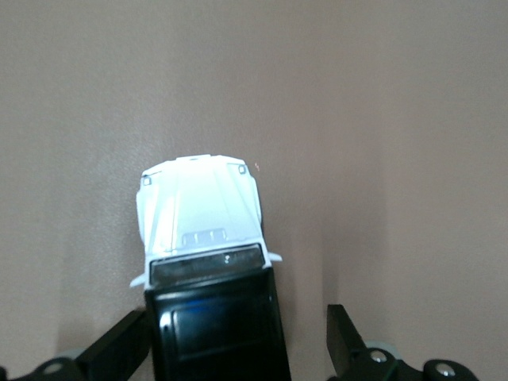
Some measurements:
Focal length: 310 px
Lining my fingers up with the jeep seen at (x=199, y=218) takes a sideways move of 1.4 cm to the left.
